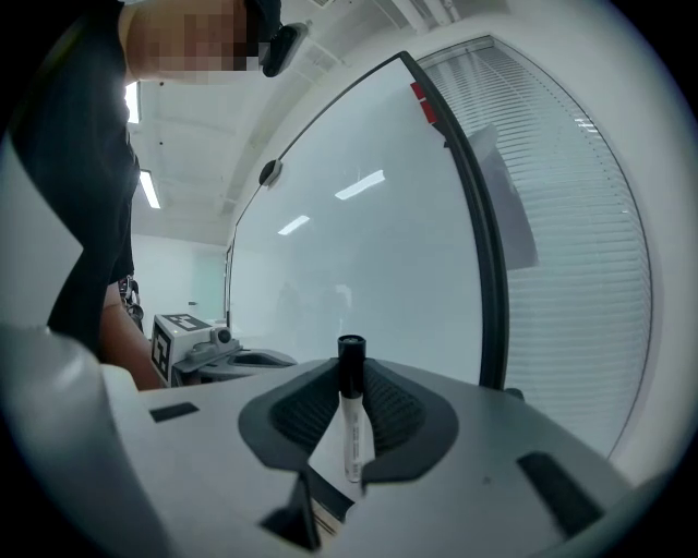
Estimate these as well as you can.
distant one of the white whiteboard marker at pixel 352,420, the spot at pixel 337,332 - the spot at pixel 337,332
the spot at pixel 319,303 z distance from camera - 26.1 centimeters
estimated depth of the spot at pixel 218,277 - 344.0 centimeters
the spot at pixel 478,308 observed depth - 11.7 centimeters
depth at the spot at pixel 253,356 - 17.9 centimeters
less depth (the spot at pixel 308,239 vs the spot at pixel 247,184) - the spot at pixel 308,239
